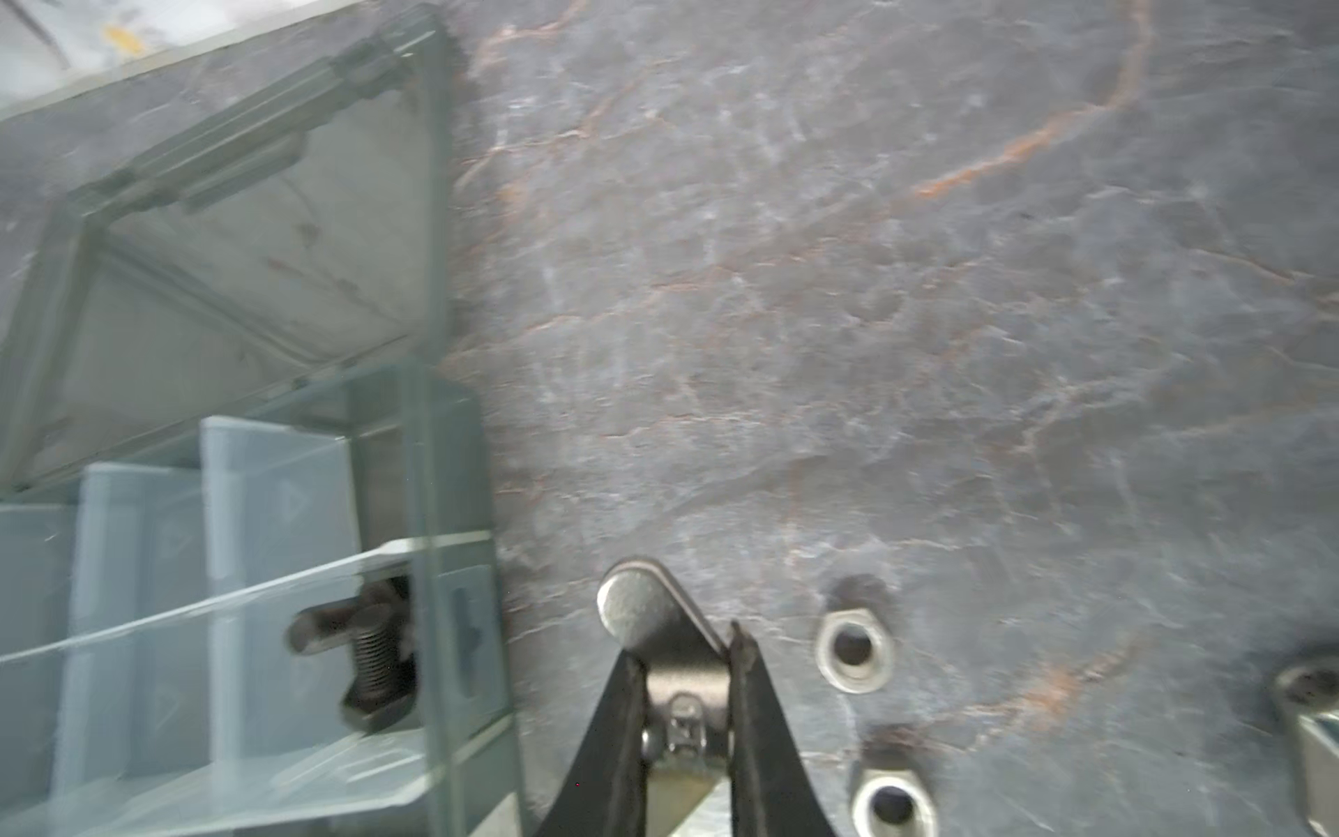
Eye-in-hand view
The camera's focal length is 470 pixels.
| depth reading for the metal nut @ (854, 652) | 16 centimeters |
